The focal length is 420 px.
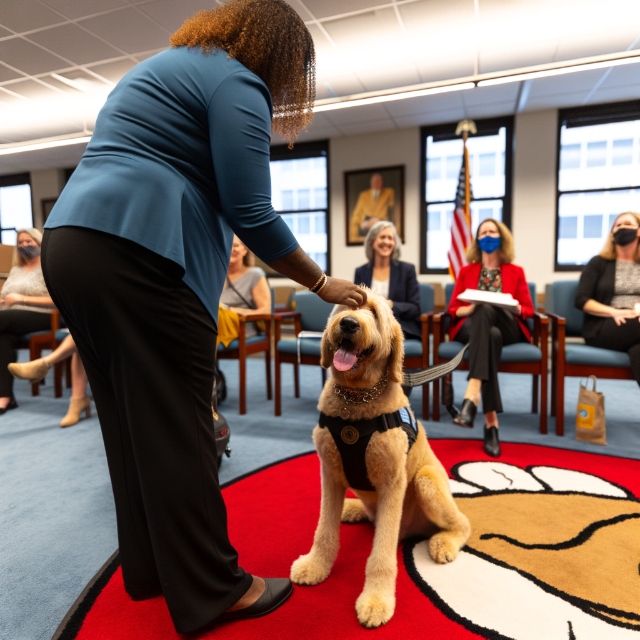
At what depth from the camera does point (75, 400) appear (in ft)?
10.3

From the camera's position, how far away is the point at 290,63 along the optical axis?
1.07m

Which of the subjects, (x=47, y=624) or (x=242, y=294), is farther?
(x=242, y=294)

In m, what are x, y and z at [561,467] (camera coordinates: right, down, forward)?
(1.28, 0.78, 2.20)

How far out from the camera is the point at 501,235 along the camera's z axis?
3.07 meters

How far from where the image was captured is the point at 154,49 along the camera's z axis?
4.37m

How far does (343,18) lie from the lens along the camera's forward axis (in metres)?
3.83

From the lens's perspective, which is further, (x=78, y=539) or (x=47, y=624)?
(x=78, y=539)

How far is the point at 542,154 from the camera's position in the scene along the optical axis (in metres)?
5.74

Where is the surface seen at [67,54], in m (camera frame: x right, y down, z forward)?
(-2.67, -2.82, 4.42)

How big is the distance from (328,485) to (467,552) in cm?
60

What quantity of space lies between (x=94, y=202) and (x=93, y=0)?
12.9 feet

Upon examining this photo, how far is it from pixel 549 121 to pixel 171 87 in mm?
6289

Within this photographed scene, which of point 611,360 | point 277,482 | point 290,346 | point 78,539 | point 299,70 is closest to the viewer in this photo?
point 299,70

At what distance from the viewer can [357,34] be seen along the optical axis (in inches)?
161

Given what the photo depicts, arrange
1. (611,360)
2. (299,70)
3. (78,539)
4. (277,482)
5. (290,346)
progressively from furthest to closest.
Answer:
(290,346) → (611,360) → (277,482) → (78,539) → (299,70)

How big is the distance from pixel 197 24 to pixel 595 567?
6.61 ft

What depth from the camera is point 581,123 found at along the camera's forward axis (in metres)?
5.66

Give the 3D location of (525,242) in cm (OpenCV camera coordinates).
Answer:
(293, -111, 594)

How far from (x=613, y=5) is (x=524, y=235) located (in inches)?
109

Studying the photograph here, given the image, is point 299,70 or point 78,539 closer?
point 299,70

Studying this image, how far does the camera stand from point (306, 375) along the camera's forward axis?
4797mm

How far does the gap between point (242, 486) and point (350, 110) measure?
522cm
